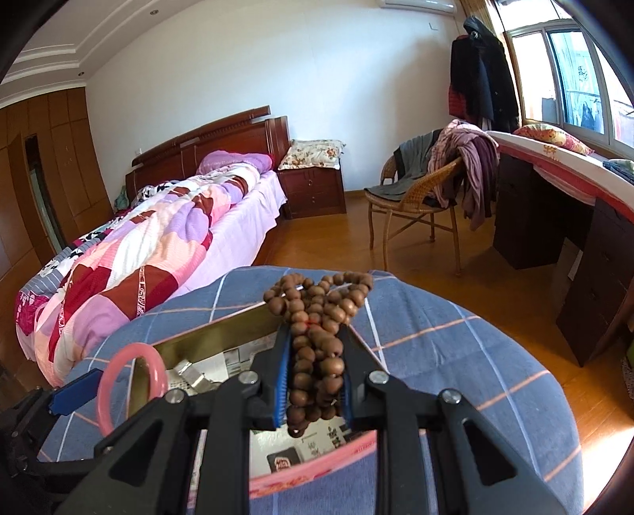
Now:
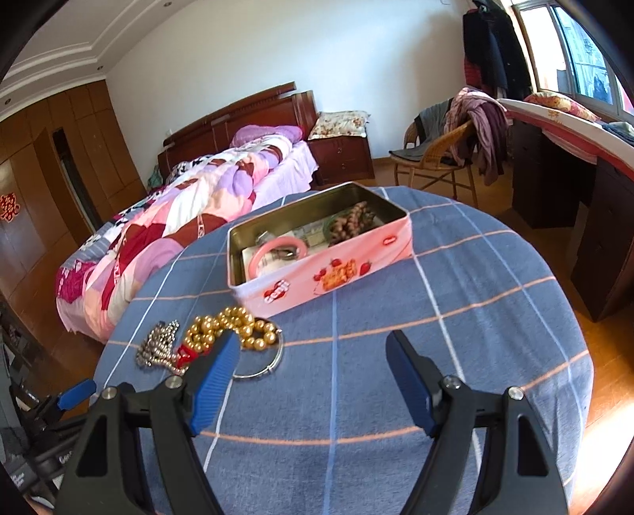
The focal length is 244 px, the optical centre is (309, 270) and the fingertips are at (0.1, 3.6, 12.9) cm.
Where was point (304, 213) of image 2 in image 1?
[240, 327]
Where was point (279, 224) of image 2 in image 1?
[209, 337]
